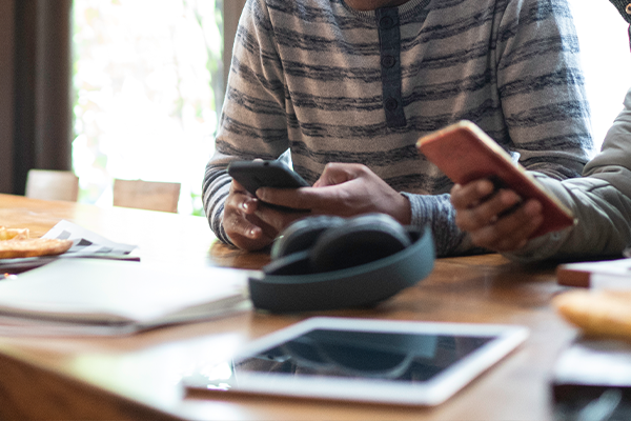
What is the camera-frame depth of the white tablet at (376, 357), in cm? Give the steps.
Edges: (183, 383), (527, 331)
Physical span parallel to the image plane: about 21.9 cm
Apparent span = sqrt((527 - 183)^2 + (383 - 331)^2) = 348 px
Focal length: about 850 px
Distance from the camera = focal length * physical span / apparent span = 850 * 21.9 / 348 = 53.5 cm
